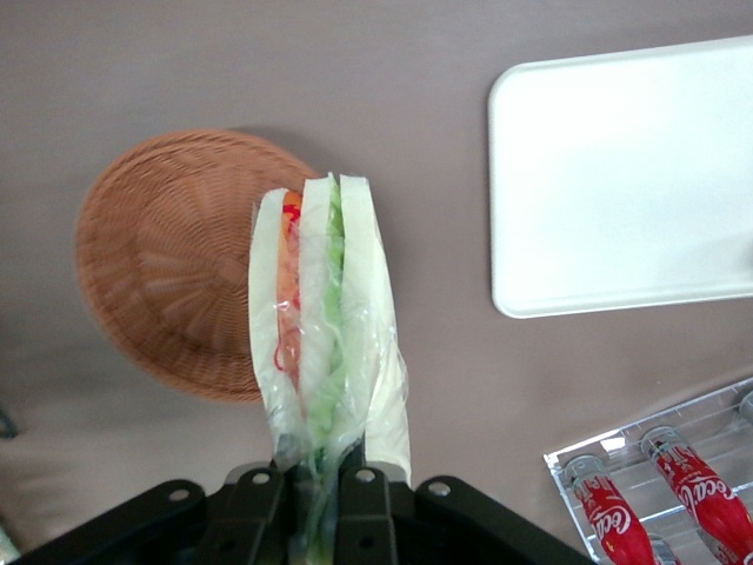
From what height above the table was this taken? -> 47.9 cm
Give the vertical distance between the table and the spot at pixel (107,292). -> 4.2 cm
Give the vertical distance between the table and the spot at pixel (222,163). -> 1.8 cm
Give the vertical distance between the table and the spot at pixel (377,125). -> 0.0 cm
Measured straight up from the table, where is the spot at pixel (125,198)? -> 3.1 cm
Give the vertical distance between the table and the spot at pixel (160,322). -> 1.6 cm
